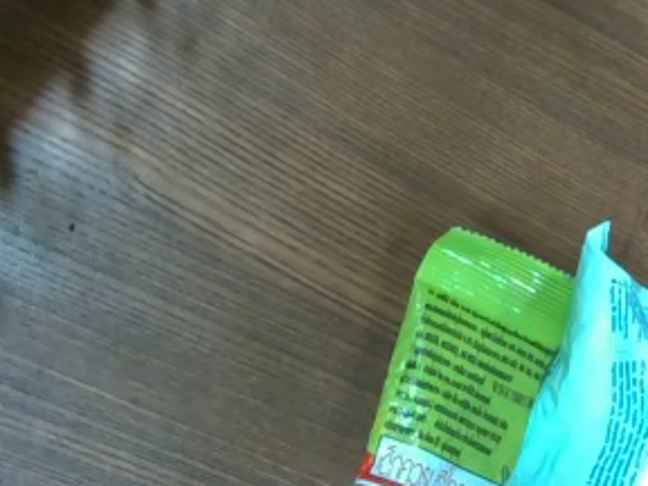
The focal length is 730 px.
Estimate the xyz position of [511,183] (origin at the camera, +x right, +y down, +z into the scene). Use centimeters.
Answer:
(6.8, -2.2, 25.8)

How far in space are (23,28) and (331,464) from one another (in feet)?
0.550

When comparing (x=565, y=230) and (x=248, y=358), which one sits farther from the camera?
(x=565, y=230)

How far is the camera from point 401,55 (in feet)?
0.877

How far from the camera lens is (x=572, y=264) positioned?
0.829ft

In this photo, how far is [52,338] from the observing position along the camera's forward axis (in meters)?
0.233

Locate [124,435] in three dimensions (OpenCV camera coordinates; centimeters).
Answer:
(-5.7, 5.7, 22.7)

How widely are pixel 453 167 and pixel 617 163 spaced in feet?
0.214

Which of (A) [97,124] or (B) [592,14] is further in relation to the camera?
(B) [592,14]

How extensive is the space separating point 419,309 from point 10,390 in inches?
4.76

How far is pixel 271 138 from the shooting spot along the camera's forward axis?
0.255 meters

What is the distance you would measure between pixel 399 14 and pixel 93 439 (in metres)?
0.175

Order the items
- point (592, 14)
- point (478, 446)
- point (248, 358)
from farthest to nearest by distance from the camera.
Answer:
point (592, 14) → point (248, 358) → point (478, 446)

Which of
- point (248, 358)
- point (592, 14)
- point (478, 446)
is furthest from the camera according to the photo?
point (592, 14)

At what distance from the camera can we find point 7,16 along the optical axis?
0.257 metres

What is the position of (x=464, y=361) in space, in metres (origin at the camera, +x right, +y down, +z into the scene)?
(0.043, 0.036, 0.221)

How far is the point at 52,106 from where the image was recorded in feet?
0.823

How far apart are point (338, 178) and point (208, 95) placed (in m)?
0.050

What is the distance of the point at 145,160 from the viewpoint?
0.249 meters

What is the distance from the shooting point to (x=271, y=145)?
0.254 metres

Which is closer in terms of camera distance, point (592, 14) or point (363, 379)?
point (363, 379)

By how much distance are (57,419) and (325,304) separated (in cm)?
8.4

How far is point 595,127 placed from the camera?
10.52 inches
